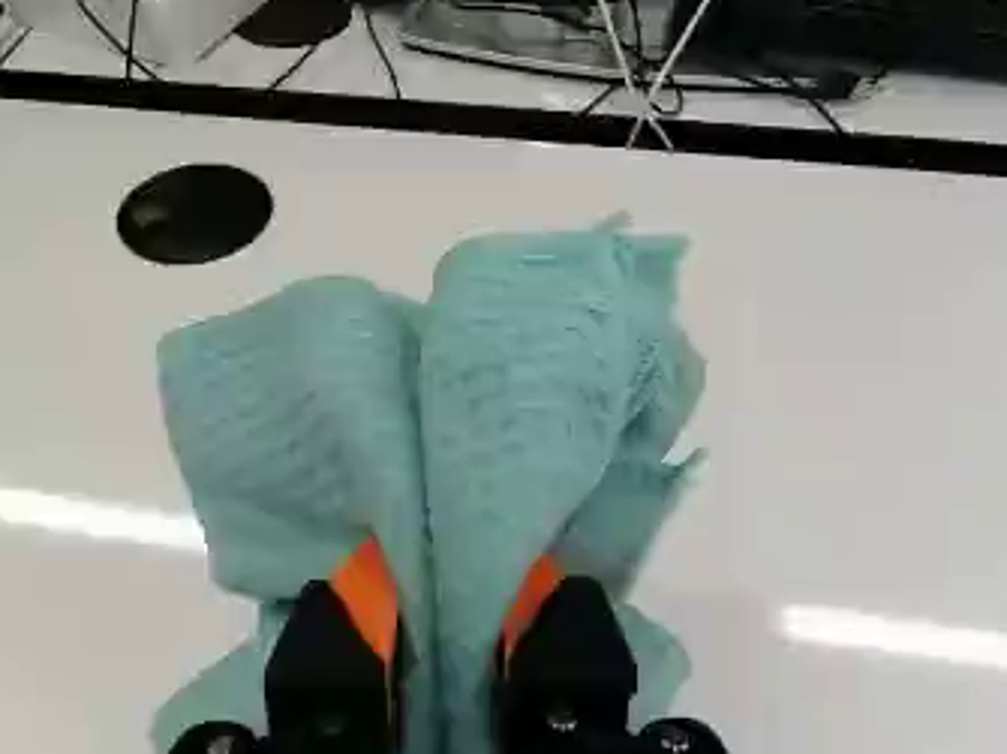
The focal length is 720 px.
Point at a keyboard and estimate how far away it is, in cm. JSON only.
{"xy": [792, 13], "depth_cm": 47.0}
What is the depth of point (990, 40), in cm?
46.8
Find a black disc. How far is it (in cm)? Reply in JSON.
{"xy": [196, 214], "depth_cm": 41.0}
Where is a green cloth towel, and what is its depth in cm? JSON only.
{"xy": [491, 425], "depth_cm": 15.9}
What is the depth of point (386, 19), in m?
0.523
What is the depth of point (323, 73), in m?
0.484
